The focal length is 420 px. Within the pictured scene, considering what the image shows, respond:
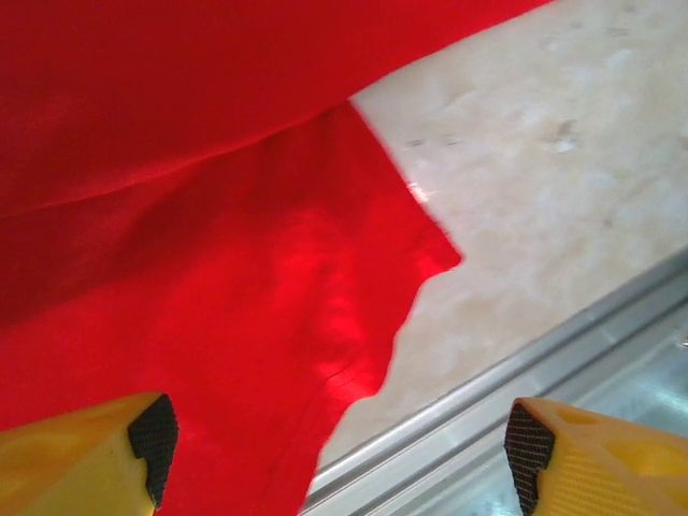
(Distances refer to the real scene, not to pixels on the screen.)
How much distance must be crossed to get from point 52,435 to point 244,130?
9.2 centimetres

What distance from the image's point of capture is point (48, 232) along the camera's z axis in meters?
0.117

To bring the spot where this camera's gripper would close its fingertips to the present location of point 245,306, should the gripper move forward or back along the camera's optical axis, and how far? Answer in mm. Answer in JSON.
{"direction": "forward", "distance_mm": 55}

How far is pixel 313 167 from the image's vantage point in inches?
5.58

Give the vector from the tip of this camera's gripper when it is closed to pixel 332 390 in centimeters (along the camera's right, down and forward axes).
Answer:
(-0.3, 2.0, 8.3)

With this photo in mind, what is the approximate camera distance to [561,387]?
0.256 meters

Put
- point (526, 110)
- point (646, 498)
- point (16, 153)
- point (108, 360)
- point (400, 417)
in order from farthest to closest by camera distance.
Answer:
point (400, 417) > point (526, 110) > point (108, 360) > point (16, 153) > point (646, 498)

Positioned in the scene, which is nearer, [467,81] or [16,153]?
[16,153]

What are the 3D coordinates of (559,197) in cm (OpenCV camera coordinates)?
(10.4, -3.0, 19.6)

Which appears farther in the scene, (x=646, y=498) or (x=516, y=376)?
(x=516, y=376)

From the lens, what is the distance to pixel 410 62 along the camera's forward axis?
14.3 cm

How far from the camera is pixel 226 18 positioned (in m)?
0.116

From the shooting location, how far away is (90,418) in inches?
3.03

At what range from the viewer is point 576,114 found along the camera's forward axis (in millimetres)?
183

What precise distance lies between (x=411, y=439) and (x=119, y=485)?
16.8 cm

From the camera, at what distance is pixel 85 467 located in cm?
6.3

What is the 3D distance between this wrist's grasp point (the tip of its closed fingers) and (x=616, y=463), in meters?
0.052

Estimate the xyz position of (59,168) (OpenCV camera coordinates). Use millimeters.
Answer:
(-75, -25, 113)

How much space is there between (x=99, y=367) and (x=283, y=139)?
3.71 inches

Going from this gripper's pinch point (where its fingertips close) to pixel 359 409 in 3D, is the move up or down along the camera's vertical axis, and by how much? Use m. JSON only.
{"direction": "down", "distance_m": 0.032}

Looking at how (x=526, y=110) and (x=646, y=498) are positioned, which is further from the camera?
(x=526, y=110)

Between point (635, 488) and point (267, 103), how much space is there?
12.3 centimetres

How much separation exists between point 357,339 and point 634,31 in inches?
6.99

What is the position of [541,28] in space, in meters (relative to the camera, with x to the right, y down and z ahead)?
(0.078, -0.089, 0.160)

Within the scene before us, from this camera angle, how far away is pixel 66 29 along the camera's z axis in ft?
0.339

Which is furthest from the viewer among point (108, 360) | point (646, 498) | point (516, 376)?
point (516, 376)
